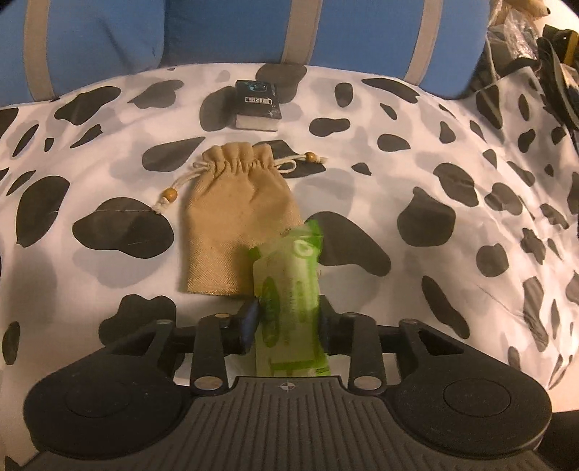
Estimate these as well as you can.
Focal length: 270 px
[INFO] farther of the tan drawstring pouch near <235, 225> and the green tissue packet near <290, 290>: The tan drawstring pouch
[INFO] farther of the spot at <76, 285> and the spot at <336, 94>: The spot at <336, 94>
[INFO] farther of the cow-print sheet near <416, 163> and the spot at <279, 320>: The cow-print sheet near <416, 163>
[INFO] farther of the spot at <246, 80> and the spot at <191, 279>: The spot at <246, 80>
[INFO] farther of the spot at <341, 67> and the spot at <297, 208>: The spot at <341, 67>
[INFO] spatial distance the green tissue packet near <290, 290> to the spot at <191, 279>: 3.1in
